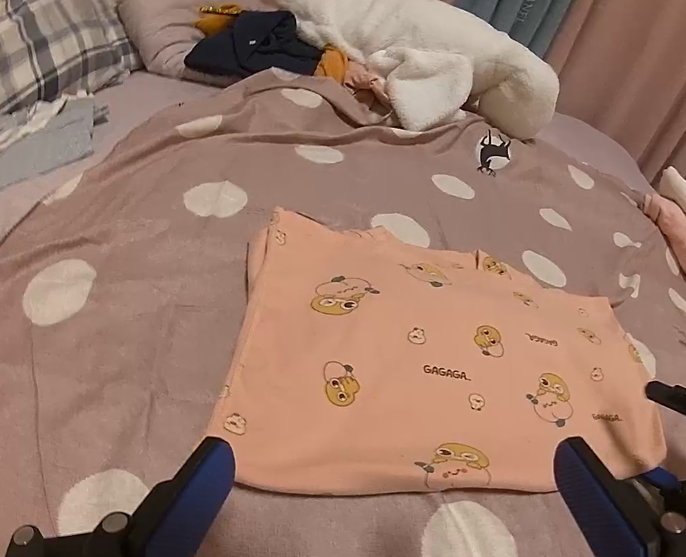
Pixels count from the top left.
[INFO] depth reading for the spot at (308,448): 0.188 meters
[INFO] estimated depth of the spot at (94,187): 0.333 meters
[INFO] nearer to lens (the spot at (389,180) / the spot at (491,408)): The spot at (491,408)
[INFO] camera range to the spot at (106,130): 0.443 meters
